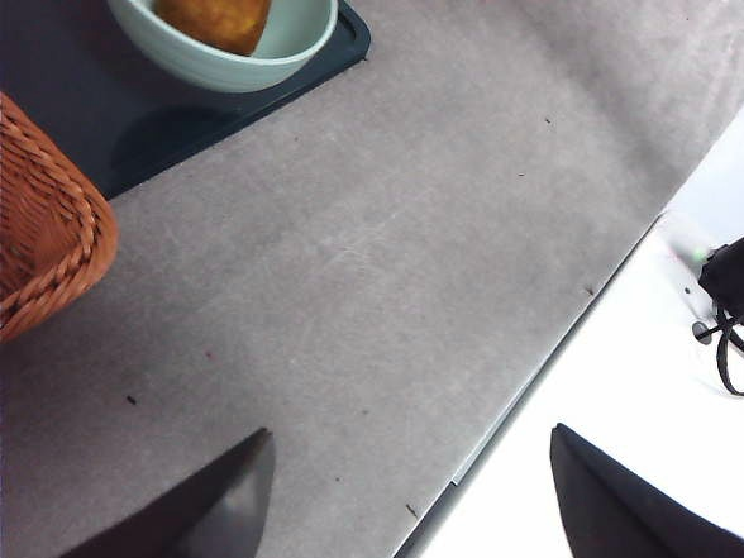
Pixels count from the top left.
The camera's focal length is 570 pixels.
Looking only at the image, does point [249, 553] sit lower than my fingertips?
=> yes
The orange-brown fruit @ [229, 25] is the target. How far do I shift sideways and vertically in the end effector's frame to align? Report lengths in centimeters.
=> left: 11 cm; up: 11 cm
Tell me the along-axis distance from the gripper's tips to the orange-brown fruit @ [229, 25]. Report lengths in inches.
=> roughly 10 in
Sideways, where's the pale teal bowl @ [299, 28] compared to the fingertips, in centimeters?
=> left: 7 cm
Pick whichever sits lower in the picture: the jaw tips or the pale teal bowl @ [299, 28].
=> the jaw tips
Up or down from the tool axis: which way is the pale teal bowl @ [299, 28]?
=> up
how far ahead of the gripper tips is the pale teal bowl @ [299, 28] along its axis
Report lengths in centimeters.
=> roughly 28 cm
